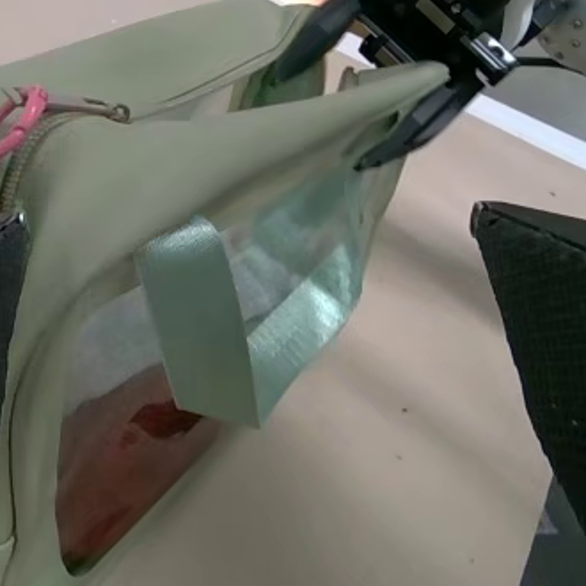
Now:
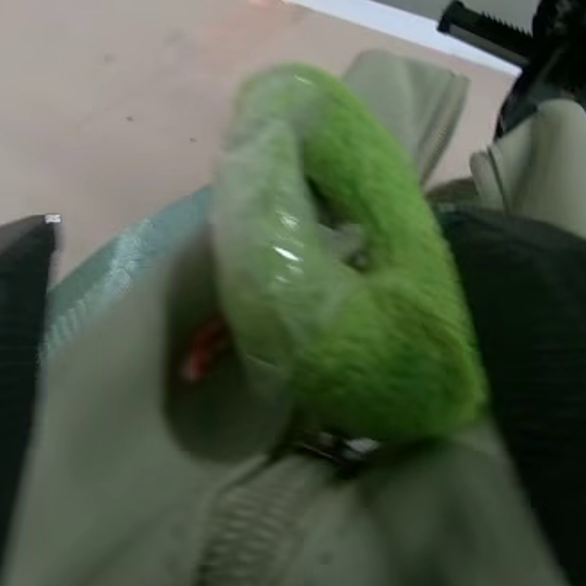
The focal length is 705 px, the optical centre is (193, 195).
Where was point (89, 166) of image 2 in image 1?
hidden
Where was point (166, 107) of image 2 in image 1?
hidden
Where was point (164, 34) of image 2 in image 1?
hidden
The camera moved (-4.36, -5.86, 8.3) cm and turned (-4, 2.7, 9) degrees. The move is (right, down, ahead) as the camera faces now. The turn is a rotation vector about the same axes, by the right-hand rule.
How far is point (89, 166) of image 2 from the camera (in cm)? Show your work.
Same point in image 1: hidden, so can't triangulate
Estimated depth ≈ 40.4 cm
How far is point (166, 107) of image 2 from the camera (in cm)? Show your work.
Same point in image 1: hidden, so can't triangulate
Estimated depth ≈ 47.5 cm
